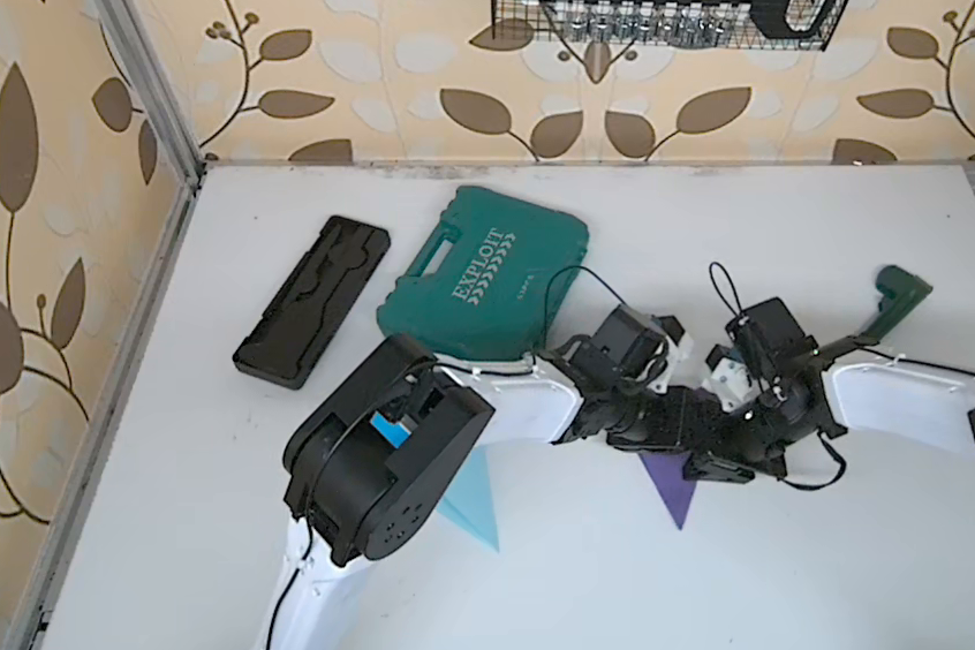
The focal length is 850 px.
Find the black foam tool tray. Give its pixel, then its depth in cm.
(296, 330), 103.5 cm
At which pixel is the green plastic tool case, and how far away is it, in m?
(488, 276), 1.043 m
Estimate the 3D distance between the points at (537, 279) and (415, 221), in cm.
21.7
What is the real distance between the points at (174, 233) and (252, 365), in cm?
34.0
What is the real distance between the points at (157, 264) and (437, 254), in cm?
41.0
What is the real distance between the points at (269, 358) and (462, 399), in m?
0.517
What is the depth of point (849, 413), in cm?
68.0
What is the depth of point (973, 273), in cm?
110.1
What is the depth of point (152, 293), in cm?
115.8
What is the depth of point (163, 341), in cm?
105.4
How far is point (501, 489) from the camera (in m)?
0.926
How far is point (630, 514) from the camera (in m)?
0.895
